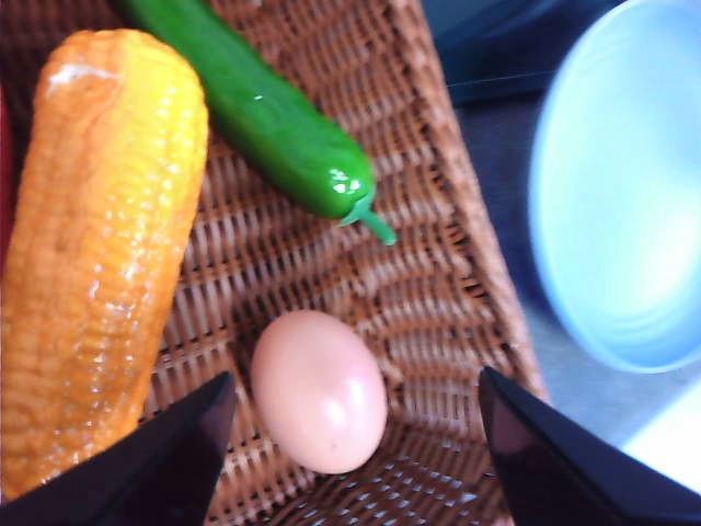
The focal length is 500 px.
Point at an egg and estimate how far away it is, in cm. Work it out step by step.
Location: (319, 390)
Opposite edges: (299, 311), (339, 472)
Size in the image = √((339 − 299)² + (472 − 311)²) = 166 px
Physical size ≈ 5.5 cm
Depth = focal length × physical size ÷ size in the image = 500 × 5.5 ÷ 166 = 16.6 cm
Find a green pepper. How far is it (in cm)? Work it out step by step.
Location: (279, 115)
Opposite edges: (232, 144), (290, 82)
Size in the image = √((290 − 232)² + (144 − 82)²) = 85 px
Physical size ≈ 3.1 cm
Depth = focal length × physical size ÷ size in the image = 500 × 3.1 ÷ 85 = 18.2 cm
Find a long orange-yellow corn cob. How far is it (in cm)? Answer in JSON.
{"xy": [100, 252], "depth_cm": 12.8}
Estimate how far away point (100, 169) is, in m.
0.130
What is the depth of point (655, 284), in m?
0.331
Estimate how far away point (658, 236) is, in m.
0.335
